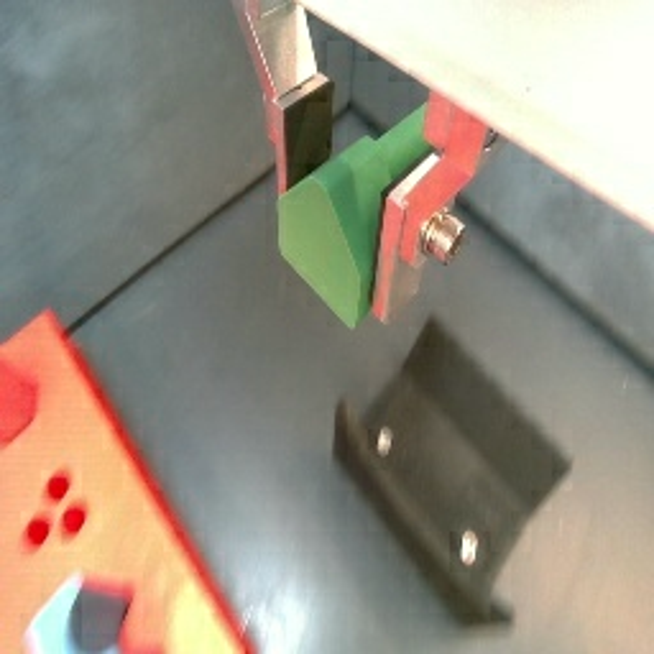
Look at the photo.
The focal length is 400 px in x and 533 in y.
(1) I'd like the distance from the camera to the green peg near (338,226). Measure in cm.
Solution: ~13.0 cm.
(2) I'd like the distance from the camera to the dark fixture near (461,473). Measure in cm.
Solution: ~28.6 cm.
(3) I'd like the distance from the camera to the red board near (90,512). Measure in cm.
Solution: ~23.4 cm.
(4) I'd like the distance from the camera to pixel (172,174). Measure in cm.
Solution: ~36.0 cm.
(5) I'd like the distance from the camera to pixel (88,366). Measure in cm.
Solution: ~31.5 cm.
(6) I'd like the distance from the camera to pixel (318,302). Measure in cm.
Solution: ~35.1 cm.
